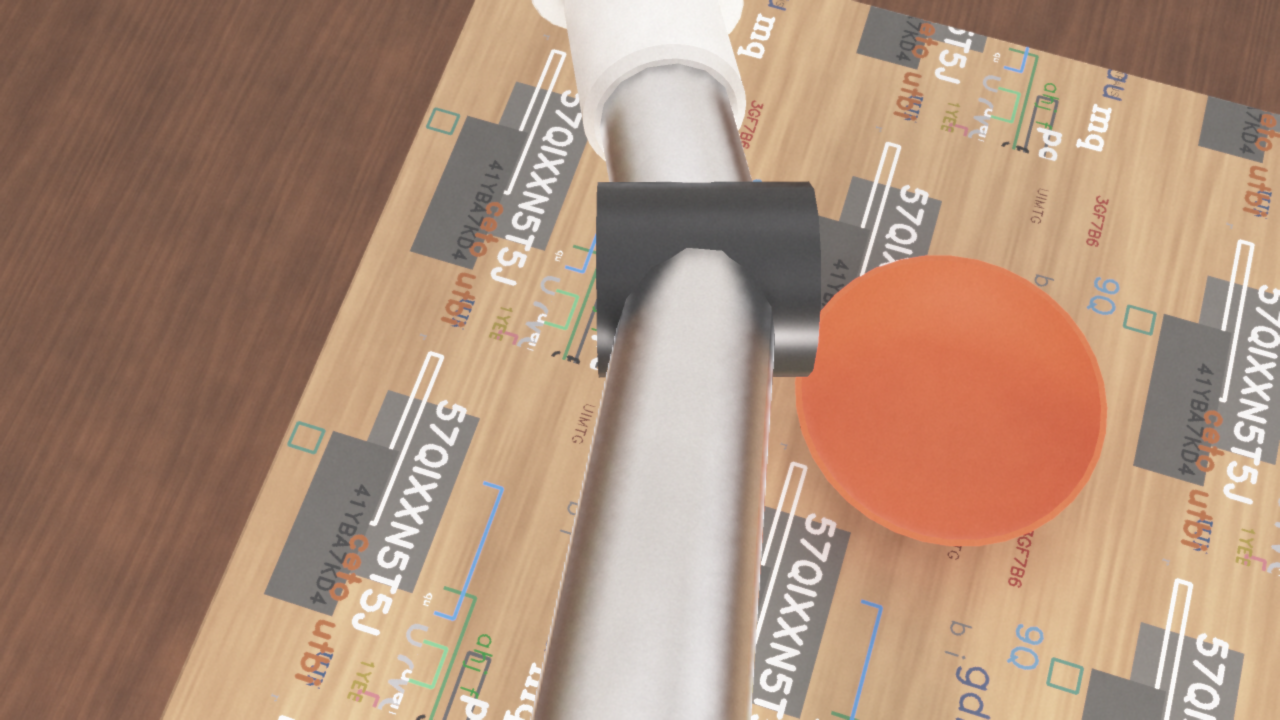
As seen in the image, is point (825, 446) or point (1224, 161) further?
point (1224, 161)

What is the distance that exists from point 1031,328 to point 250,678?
1.363 ft

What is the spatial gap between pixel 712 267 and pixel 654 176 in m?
0.046

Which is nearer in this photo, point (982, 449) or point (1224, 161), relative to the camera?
point (982, 449)

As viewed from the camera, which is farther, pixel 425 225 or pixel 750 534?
pixel 425 225

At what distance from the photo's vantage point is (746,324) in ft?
1.156

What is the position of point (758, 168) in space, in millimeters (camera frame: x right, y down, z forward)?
(64, -104, 796)

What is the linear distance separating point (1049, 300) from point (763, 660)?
0.225 m

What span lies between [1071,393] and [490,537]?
293 millimetres

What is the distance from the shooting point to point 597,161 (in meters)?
0.797

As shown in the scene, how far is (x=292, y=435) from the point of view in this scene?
73.6 centimetres

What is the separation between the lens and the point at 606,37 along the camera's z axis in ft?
1.443

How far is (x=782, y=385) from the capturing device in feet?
2.454

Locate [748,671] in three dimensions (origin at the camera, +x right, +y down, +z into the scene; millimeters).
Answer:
(20, 58, 276)

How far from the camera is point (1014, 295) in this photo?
73.4cm

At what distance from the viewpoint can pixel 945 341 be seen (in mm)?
751

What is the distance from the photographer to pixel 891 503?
0.710m

